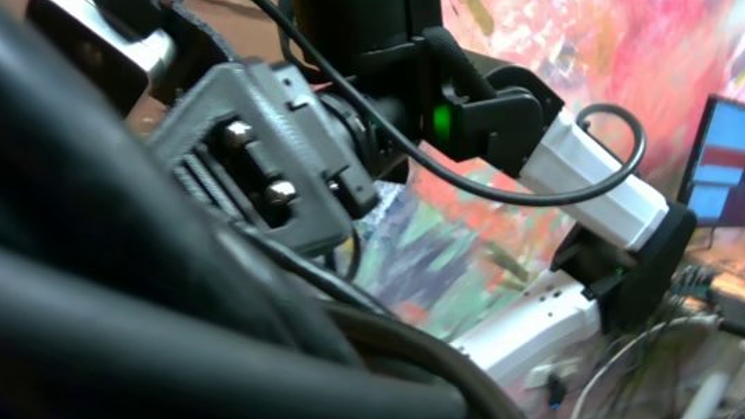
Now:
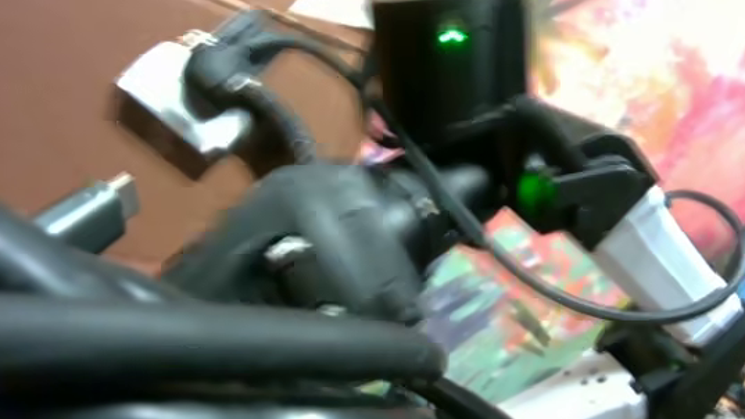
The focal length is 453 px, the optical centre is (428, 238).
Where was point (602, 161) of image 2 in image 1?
[507, 91]
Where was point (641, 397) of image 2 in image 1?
[593, 303]
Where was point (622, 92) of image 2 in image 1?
[559, 21]
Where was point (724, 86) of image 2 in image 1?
[659, 1]
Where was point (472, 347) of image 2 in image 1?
[455, 294]
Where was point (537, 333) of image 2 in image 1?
[515, 270]
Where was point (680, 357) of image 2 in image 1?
[624, 262]
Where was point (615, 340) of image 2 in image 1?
[566, 258]
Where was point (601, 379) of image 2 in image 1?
[557, 293]
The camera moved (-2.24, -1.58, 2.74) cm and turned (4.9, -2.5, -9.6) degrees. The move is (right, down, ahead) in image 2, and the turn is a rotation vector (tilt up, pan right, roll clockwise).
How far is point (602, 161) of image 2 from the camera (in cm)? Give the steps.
Same point in image 1: (507, 91)
Lens distortion: small
With the camera's turn undone = (507, 91) rotated by (-4.9, 2.5, 9.6) degrees = (545, 148)
Shift in x = 545 − 602 = -57 px
Pixels from centre = 545 − 428 = 117 px
Depth = (focal length × move right − pixels from centre × move ahead) ÷ shift = (453 × (-2.24) − 117 × 2.74) ÷ (-57) = (-1014.72 − 320.58) ÷ (-57) = -1335.3 ÷ (-57) = 23.4 cm
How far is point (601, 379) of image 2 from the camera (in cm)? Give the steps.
Same point in image 1: (557, 293)
Lens distortion: small
With the camera's turn undone = (557, 293) rotated by (-4.9, 2.5, 9.6) degrees = (566, 357)
Shift in x = 566 − 601 = -35 px
Pixels from centre = 566 − 428 = 138 px
Depth = (focal length × move right − pixels from centre × move ahead) ÷ shift = (453 × (-2.24) − 138 × 2.74) ÷ (-35) = (-1014.72 − 378.12) ÷ (-35) = -1392.84 ÷ (-35) = 39.8 cm
